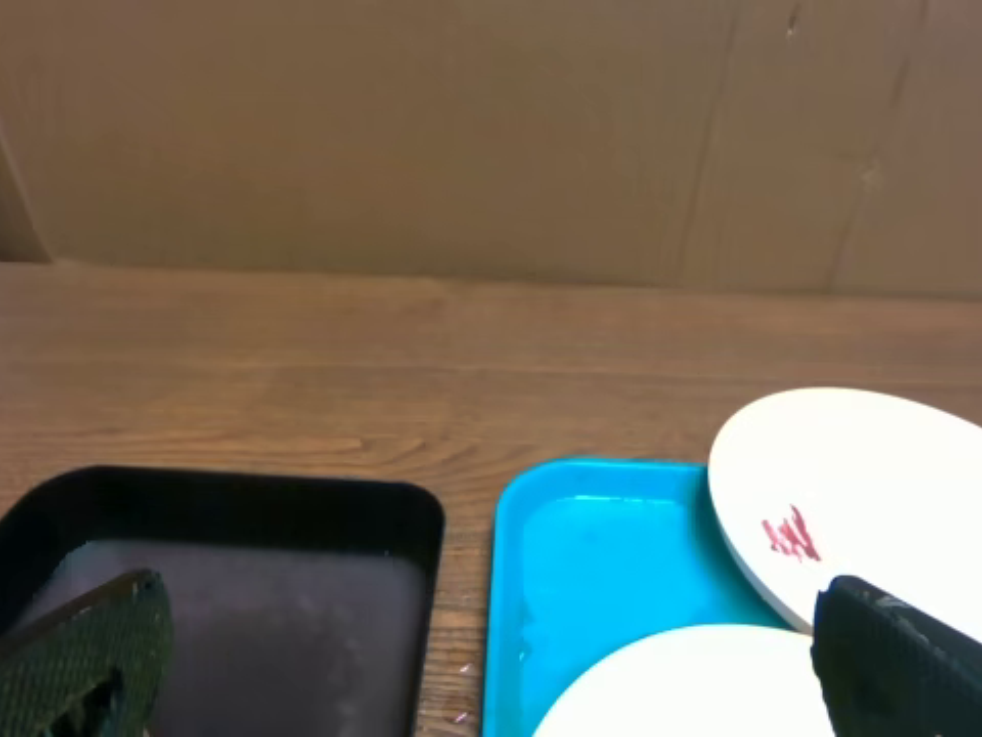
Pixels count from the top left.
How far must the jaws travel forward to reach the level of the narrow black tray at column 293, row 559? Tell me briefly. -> 17.0 centimeters along the approach axis.
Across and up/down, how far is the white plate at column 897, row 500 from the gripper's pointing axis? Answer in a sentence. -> In the gripper's own frame, pointing the fingers straight at the white plate at column 897, row 500 calls for a shift of 21.5 centimeters to the right and 14.5 centimeters down.
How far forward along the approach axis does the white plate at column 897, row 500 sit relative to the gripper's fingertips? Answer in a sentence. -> It's 21.6 centimeters.
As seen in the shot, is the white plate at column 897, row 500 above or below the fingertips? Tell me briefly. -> The white plate at column 897, row 500 appears above the fingertips in the shot.
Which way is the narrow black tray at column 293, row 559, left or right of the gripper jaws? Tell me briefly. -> Going by the photo, left.
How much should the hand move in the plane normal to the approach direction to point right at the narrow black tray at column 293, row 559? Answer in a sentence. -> It's 9.4 centimeters to the left and 14.5 centimeters down.
